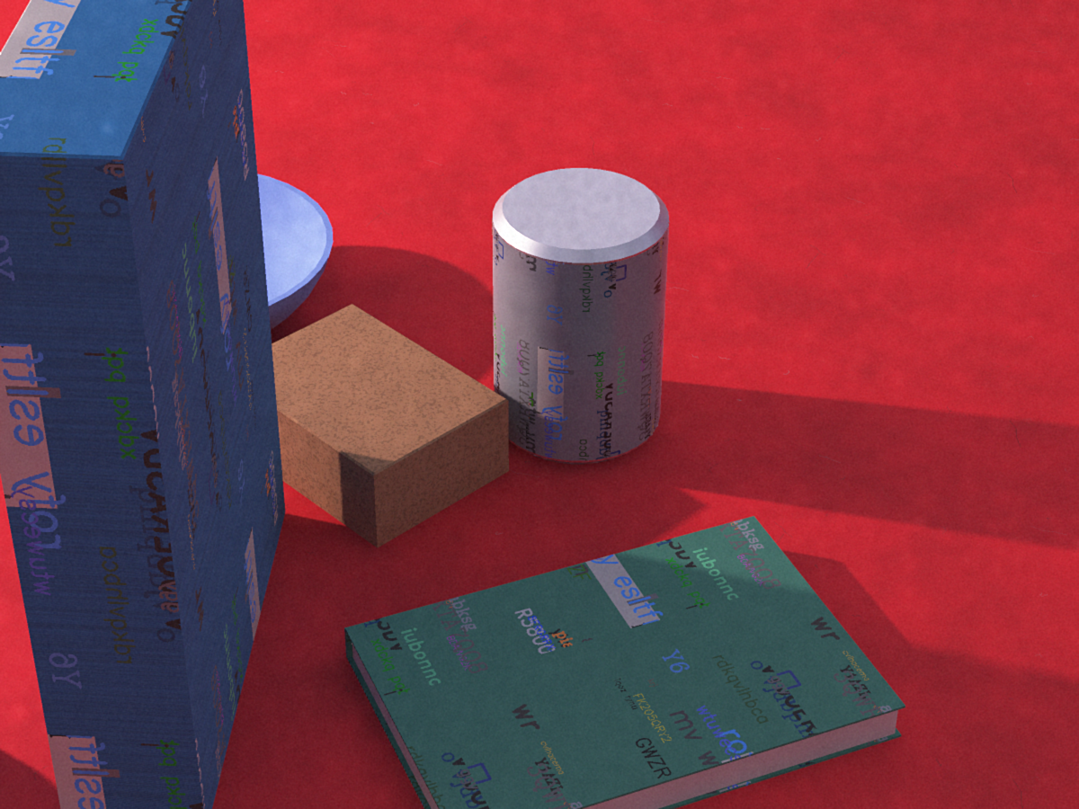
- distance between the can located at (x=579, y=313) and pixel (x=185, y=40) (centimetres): 25.7
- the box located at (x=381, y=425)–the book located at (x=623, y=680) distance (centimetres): 16.2
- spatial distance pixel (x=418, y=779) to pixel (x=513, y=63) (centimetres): 57.0
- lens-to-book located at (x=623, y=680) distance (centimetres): 80.5
